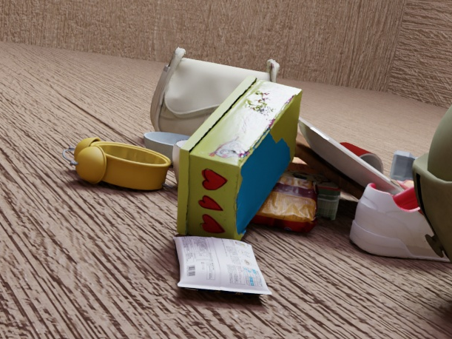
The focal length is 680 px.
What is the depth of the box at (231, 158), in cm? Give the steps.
Opposite edges: (240, 83), (240, 239)
Actual size ≈ 19.2 cm
Size in pixels = 239 - 83 = 156 px
Distance = focal length × actual size / size in pixels = 680 × 19.2 / 156 = 83.7 cm
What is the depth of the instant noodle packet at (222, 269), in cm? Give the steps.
Opposite edges: (177, 284), (271, 292)
Actual size ≈ 9.5 cm
Size in pixels = √((271 - 177)² + (292 - 284)²) = 94 px
Distance = focal length × actual size / size in pixels = 680 × 9.5 / 94 = 68.7 cm
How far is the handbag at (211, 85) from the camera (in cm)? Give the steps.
Opposite edges: (158, 81), (276, 81)
Actual size ≈ 21.9 cm
Size in pixels = 276 - 158 = 118 px
Distance = focal length × actual size / size in pixels = 680 × 21.9 / 118 = 126.2 cm
